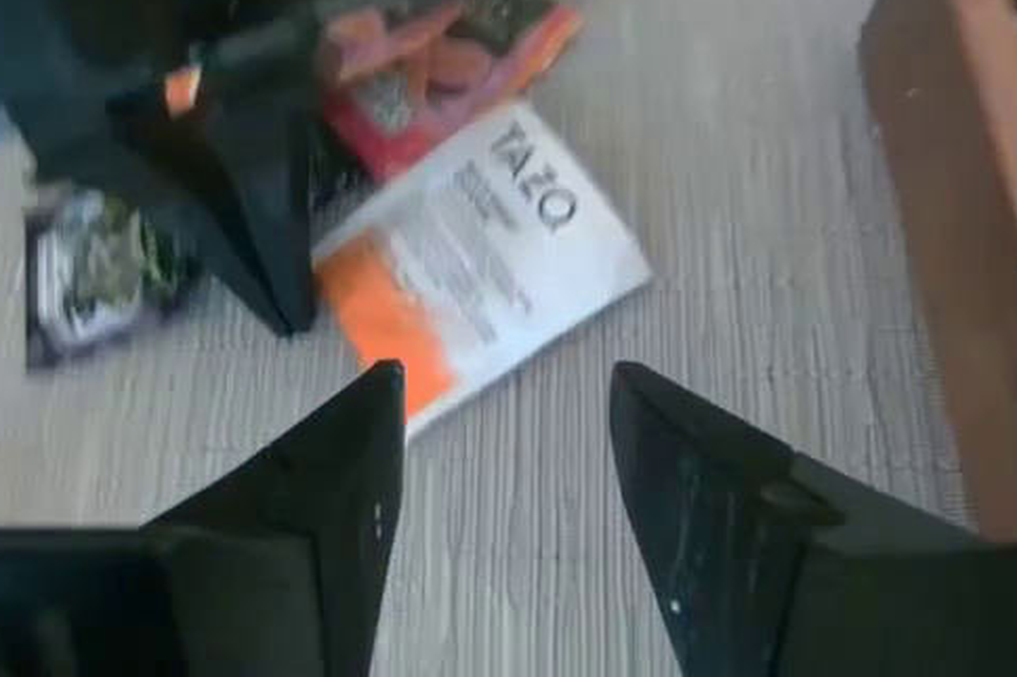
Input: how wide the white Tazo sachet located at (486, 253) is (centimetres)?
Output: 8.2
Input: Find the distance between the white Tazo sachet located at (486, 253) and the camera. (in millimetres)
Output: 193
